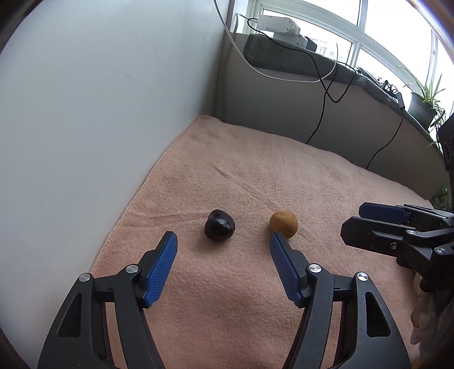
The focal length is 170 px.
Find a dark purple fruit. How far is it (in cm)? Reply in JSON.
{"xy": [219, 229], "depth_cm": 14.0}
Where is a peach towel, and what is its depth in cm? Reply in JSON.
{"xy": [255, 176], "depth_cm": 21.5}
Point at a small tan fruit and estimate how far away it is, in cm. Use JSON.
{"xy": [283, 223], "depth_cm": 14.8}
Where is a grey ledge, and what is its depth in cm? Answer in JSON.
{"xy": [310, 66], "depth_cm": 29.6}
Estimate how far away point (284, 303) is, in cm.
11.2
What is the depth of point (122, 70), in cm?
8.7
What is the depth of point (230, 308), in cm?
10.7
